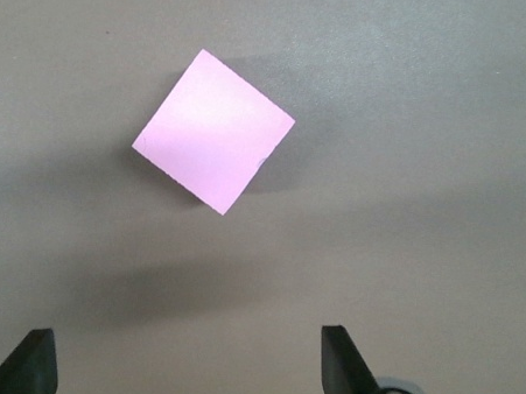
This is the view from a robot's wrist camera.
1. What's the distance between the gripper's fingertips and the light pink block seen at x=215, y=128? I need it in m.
0.104 m
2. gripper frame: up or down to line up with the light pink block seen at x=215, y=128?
up
